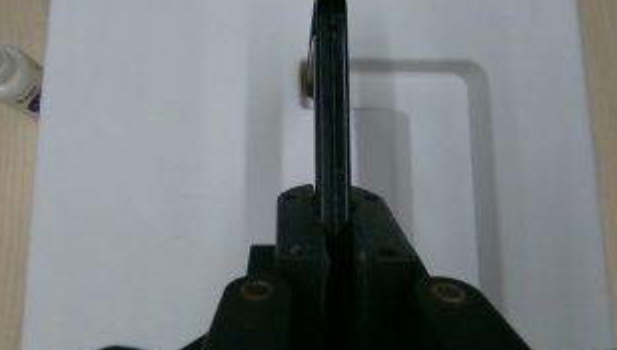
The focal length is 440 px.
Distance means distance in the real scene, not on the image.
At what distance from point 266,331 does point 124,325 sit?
0.200ft

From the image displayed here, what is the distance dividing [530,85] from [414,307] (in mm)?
106

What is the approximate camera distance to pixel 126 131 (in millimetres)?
132

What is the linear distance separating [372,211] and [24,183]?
0.26 m

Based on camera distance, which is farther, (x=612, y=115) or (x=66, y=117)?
(x=612, y=115)

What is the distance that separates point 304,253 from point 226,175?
0.05 metres

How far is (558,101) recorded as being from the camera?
0.14 m

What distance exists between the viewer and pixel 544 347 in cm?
12.3

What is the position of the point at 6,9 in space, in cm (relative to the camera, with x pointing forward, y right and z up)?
(28.4, -20.5, 11.3)

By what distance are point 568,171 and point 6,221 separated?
0.30 m

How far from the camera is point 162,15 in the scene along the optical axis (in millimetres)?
142

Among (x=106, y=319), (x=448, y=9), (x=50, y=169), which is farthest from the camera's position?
(x=448, y=9)

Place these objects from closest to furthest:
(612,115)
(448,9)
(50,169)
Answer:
(50,169), (448,9), (612,115)

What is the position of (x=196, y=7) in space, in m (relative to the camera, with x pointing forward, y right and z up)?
(0.144, -0.037, 0.056)

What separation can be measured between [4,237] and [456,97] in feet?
0.90

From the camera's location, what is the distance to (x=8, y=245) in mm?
260

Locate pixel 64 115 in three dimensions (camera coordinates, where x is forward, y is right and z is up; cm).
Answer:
(13.2, -7.6, 1.9)

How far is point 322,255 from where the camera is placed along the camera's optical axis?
0.253 ft

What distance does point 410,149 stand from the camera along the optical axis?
143mm

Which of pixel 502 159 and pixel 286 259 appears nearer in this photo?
pixel 286 259

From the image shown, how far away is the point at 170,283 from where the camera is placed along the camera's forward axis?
11.0cm

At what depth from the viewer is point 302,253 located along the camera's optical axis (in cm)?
7.9

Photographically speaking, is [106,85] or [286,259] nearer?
[286,259]
